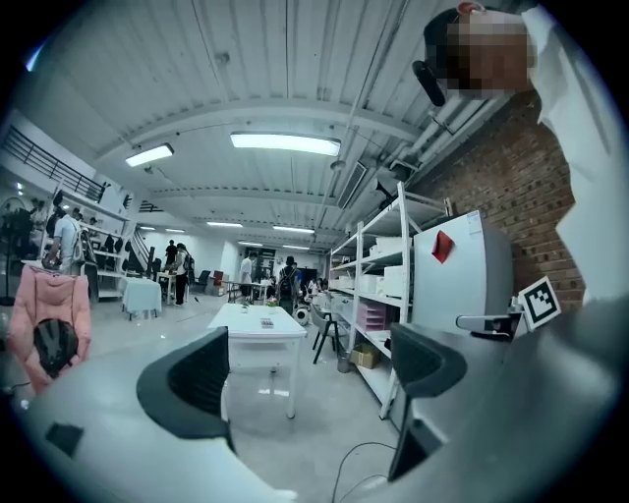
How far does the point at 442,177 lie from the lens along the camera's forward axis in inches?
50.61

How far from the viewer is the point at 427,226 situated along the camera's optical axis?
1516 millimetres

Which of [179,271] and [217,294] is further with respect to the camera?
[217,294]

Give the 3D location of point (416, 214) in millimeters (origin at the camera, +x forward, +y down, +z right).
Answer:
(1360, -403, 1090)

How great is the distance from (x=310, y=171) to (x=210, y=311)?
13.565ft

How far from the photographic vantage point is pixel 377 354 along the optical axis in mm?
1479

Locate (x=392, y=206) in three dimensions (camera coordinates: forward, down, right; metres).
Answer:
(1.277, -0.437, 0.755)

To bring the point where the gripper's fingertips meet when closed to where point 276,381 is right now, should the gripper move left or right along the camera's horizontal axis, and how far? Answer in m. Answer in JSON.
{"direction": "left", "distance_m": 0.414}

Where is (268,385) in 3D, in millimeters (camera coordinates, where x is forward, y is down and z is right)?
(1242, 1428, -472)

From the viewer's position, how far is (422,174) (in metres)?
1.589

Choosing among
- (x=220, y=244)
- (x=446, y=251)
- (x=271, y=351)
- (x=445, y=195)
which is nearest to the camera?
(x=446, y=251)

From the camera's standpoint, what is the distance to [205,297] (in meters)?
4.805

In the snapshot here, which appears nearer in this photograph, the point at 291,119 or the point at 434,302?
the point at 434,302

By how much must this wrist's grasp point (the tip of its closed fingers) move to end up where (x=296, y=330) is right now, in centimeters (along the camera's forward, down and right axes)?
(84.4, 48.5, -12.2)

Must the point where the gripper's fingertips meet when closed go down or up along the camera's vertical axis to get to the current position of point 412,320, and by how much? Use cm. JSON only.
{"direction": "down", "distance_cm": 44.3}

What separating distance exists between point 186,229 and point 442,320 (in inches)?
294.86

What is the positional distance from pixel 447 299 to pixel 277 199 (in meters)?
3.231

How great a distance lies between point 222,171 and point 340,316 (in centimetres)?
356.7

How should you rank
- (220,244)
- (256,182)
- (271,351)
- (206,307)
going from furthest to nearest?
(220,244), (206,307), (256,182), (271,351)

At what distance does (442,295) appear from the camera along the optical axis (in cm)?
69.8

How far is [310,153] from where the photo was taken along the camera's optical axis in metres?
2.016

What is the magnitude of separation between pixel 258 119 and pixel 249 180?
59.49 inches

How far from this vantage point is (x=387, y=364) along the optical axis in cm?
143.3

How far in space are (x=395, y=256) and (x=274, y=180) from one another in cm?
257.9

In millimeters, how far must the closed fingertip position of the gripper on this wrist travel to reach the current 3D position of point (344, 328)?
2332

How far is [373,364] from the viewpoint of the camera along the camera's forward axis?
4.596 feet
